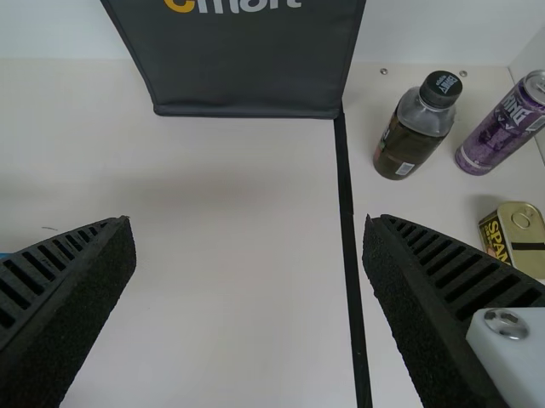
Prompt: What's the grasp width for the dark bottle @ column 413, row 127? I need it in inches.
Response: 2.6 inches

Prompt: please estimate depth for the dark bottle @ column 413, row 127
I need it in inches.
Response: 15.4 inches

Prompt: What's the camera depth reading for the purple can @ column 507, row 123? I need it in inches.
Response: 16.0 inches

